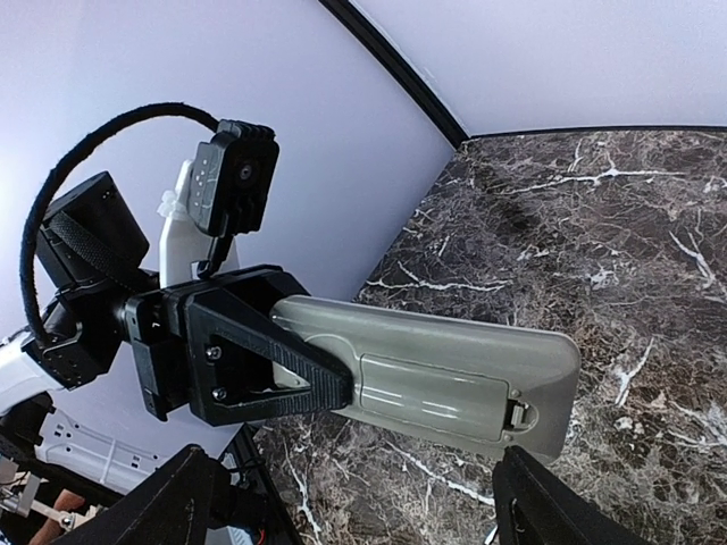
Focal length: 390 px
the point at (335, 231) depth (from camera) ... 69 cm
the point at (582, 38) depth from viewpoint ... 38 cm
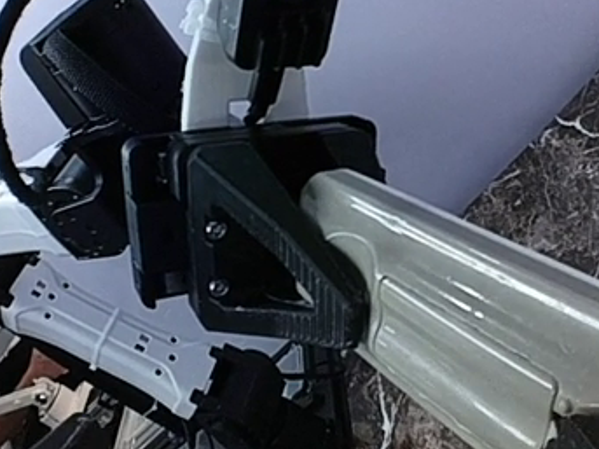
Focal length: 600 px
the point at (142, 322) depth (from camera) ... 53 cm
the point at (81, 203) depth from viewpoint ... 30 cm
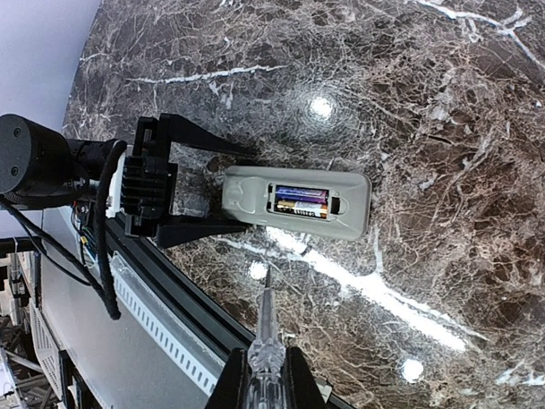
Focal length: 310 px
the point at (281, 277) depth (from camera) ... 26 cm
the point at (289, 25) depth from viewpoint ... 25 cm
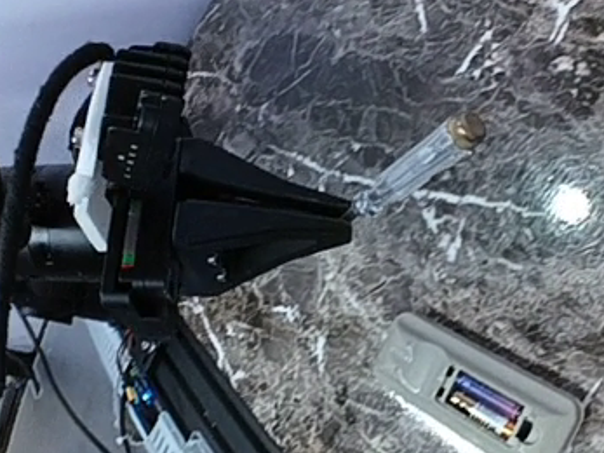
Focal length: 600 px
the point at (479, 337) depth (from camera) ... 33 cm
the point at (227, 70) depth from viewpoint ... 62 cm
